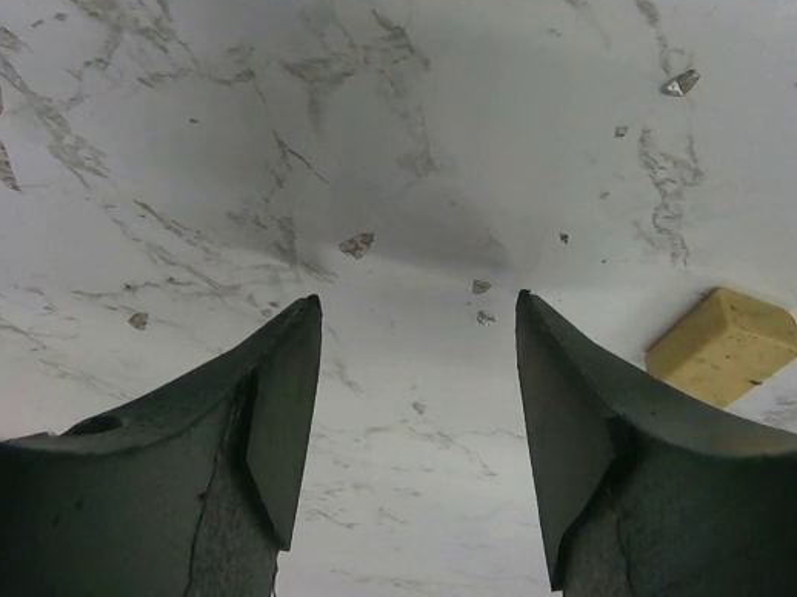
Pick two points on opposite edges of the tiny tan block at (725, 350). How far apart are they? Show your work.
Real size ~ 2.5 cm
Edge pixels: (691, 310), (755, 385)
Apparent size = sqrt((755 - 691)**2 + (385 - 310)**2) = 99 px
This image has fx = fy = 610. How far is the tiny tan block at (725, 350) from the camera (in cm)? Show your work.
Distance from the camera = focal length * real size / apparent size = 610 * 2.5 / 99 = 15.4 cm
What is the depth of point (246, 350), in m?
0.11
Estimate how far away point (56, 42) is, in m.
0.12
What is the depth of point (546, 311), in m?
0.13
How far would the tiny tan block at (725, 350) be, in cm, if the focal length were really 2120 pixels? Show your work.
Distance from the camera = focal length * real size / apparent size = 2120 * 2.5 / 99 = 53.5 cm
